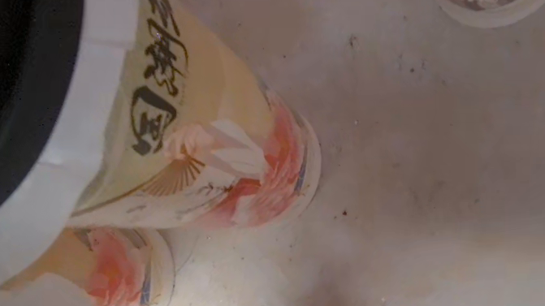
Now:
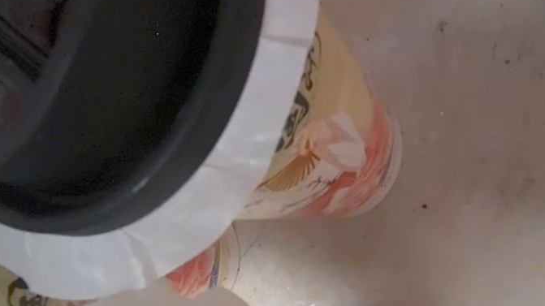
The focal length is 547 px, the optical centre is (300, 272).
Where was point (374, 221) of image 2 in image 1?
[297, 230]
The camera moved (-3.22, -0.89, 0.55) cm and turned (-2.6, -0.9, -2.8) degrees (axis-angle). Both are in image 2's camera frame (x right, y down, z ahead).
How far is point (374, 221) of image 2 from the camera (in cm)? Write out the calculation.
Same point in image 1: (297, 230)
Lens distortion: small
Corrected for the turn = (297, 230) rotated by (2.6, 0.9, 2.8) degrees = (308, 205)
Disparity in x = 308 - 374 = -66 px
Pixels from centre = 308 - 300 = 8 px
Depth = (focal length * move right - pixels from centre * move ahead) / disparity = (547 * (-3.22) - 8 * 0.55) / (-66) = (-1761.34 - 4.4) / (-66) = -1765.74 / (-66) = 26.8 cm
